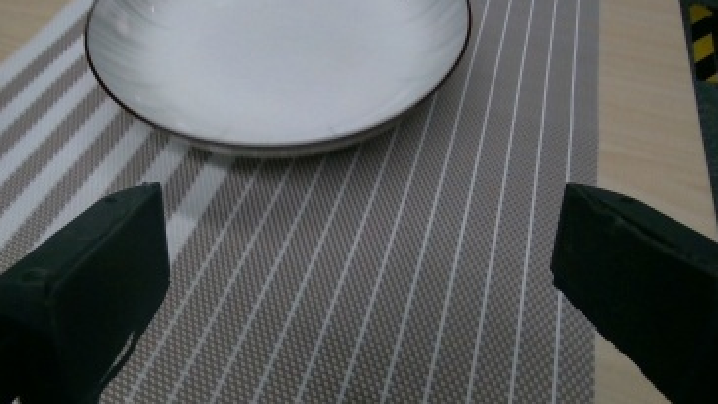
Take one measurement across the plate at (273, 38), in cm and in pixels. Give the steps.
True size ≈ 16.8 cm
Edges: (86, 44), (463, 44)
Size in pixels = 463 - 86 = 377 px
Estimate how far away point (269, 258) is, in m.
0.166
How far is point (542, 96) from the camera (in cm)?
21.3
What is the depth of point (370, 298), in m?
0.157
